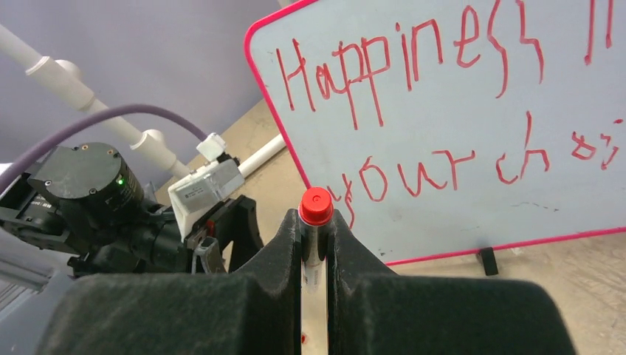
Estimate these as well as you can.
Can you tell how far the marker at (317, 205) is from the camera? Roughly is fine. Looks like 10 cm.
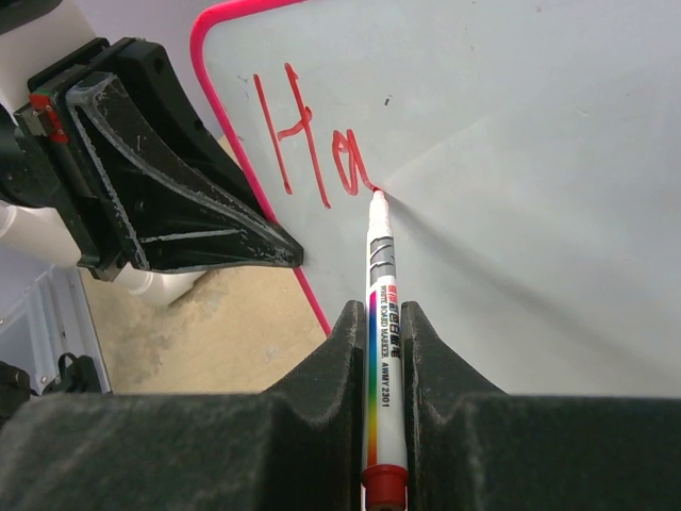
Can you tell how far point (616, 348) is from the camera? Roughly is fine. Looks like 19 cm.
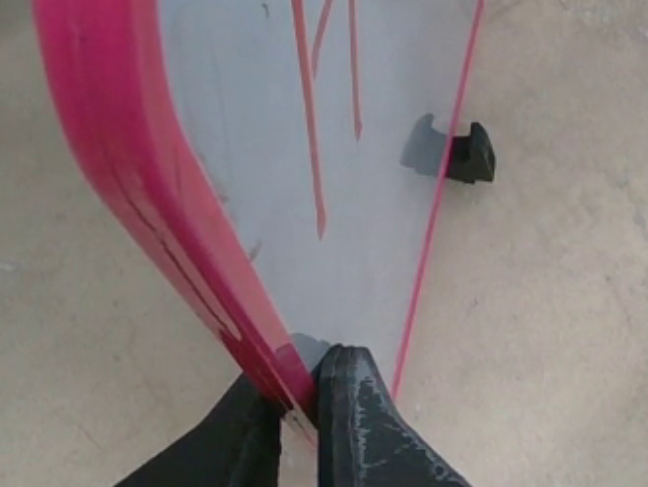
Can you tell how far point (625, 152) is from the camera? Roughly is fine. Looks like 41 cm.
